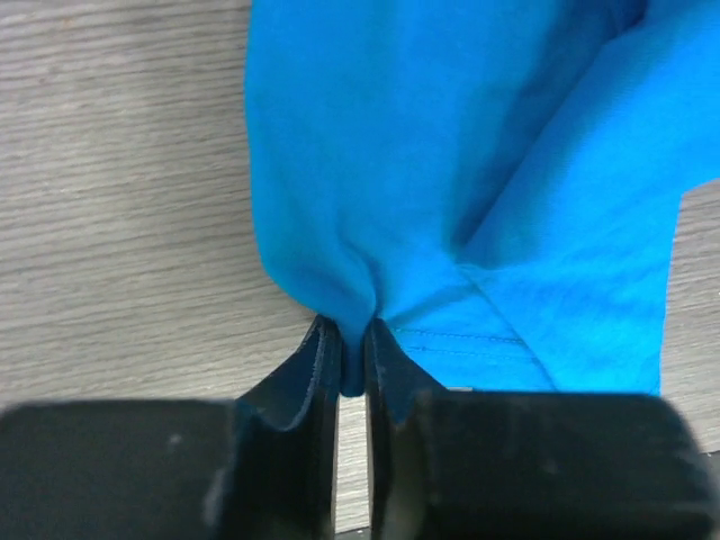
Give me the range from the camera to the point at 66,317. Give it in millimetres.
136
Give me the range from the camera to the point at 431,167. Give it in millimetres.
129
Give me the range from the camera to the point at 295,308. Give it in millimetres.
147
